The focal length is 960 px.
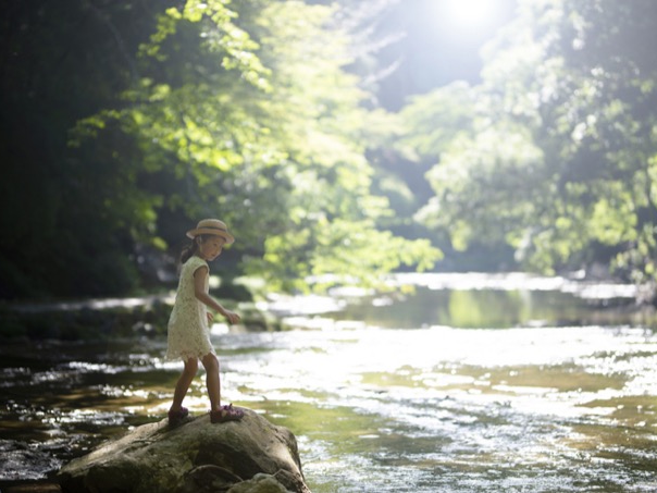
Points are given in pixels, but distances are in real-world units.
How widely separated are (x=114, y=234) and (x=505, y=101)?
15.9 meters

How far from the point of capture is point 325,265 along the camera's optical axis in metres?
25.0

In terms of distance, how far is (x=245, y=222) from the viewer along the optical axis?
27008 mm

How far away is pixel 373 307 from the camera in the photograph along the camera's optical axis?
3469 cm

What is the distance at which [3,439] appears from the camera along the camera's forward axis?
30.1 feet

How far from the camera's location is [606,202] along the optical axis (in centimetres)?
3328

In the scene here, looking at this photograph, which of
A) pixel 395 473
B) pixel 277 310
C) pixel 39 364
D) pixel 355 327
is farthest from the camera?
pixel 277 310

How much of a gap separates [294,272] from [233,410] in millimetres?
21541

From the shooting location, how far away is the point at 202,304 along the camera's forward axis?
25.6 ft

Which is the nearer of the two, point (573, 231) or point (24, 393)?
point (24, 393)

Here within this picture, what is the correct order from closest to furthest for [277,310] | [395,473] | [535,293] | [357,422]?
1. [395,473]
2. [357,422]
3. [277,310]
4. [535,293]

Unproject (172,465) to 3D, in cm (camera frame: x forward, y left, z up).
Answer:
(684, 111, -155)

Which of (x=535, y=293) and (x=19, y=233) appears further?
(x=535, y=293)

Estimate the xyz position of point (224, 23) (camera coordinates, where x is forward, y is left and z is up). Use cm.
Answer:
(1712, 185, 397)

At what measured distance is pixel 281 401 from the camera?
40.0ft

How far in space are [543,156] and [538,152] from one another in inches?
19.6

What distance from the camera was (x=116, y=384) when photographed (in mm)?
13474

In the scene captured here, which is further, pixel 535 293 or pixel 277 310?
pixel 535 293

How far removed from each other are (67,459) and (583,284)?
1743 inches

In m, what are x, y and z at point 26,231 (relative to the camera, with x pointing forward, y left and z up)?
(21.46, 6.74, 0.34)

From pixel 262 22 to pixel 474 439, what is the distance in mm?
15641

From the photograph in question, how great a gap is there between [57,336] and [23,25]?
6.76m

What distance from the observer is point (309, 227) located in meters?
27.1
